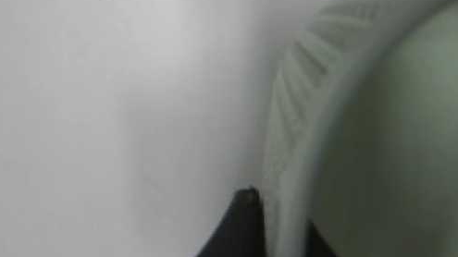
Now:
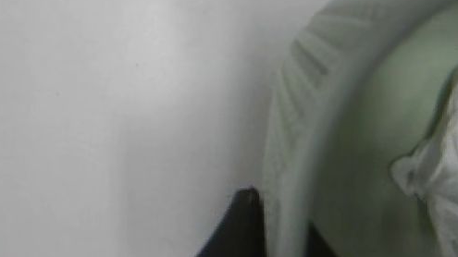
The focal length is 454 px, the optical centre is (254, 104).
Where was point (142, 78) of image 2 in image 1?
[110, 12]
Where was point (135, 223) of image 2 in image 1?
[114, 166]
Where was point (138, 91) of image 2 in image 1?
[106, 27]
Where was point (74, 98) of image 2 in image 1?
[39, 36]
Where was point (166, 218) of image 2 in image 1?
[146, 160]
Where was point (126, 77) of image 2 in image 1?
[92, 11]
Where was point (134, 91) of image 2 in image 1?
[102, 26]
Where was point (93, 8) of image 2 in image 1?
out of view
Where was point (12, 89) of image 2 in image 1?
out of view
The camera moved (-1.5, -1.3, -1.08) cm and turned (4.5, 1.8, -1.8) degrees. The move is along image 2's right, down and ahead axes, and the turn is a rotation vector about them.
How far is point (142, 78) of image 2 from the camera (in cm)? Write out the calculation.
Same point in image 1: (110, 12)
Lens distortion: small
Corrected for the turn = (110, 12) rotated by (-4.5, -1.8, 1.8) degrees = (99, 43)
Disparity in x = 99 - 142 = -43 px
Pixels from centre = 99 - 254 = -155 px
Depth = (focal length * move right - pixels from centre * move ahead) / disparity = (454 * (-1.5) - (-155) * (-1.08)) / (-43) = (-681 - 167.4) / (-43) = -848.4 / (-43) = 19.7 cm
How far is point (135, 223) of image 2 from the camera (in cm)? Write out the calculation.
Same point in image 1: (114, 166)
Lens distortion: small
Corrected for the turn = (114, 166) rotated by (-4.5, -1.8, 1.8) degrees = (94, 199)
Disparity in x = 94 - 135 = -41 px
Pixels from centre = 94 - 254 = -160 px
Depth = (focal length * move right - pixels from centre * move ahead) / disparity = (454 * (-1.5) - (-160) * (-1.08)) / (-41) = (-681 - 172.8) / (-41) = -853.8 / (-41) = 20.8 cm
